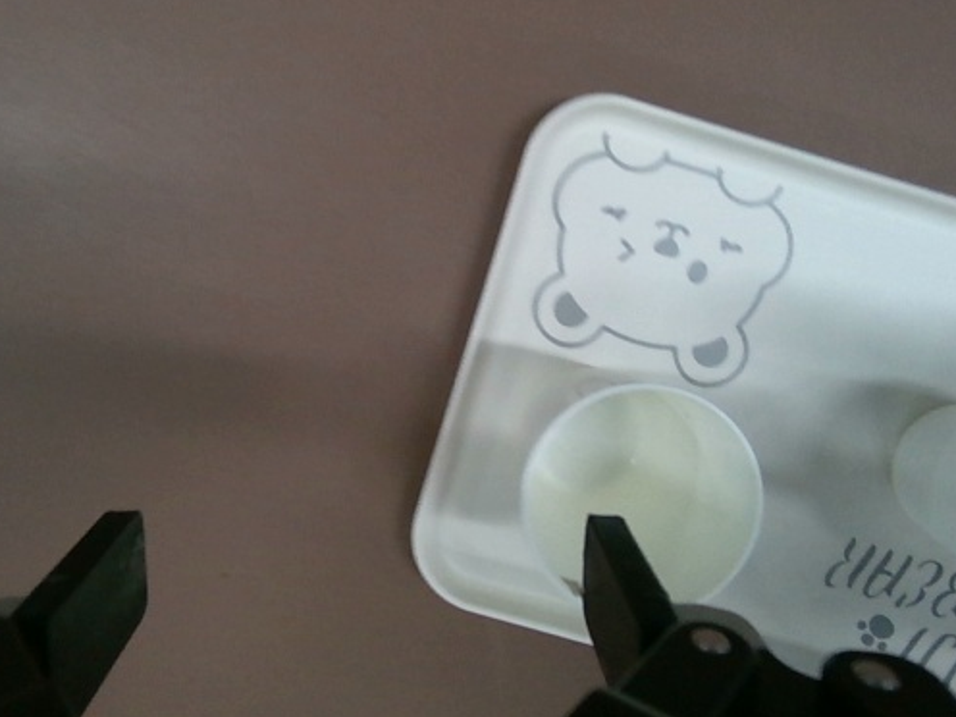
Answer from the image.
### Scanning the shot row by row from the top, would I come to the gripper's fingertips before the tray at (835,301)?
No.

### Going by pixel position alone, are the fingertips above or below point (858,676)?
Above.

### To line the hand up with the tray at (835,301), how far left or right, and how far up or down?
Right 19.1 cm / up 3.6 cm.

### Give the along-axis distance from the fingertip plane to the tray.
15.5 cm.

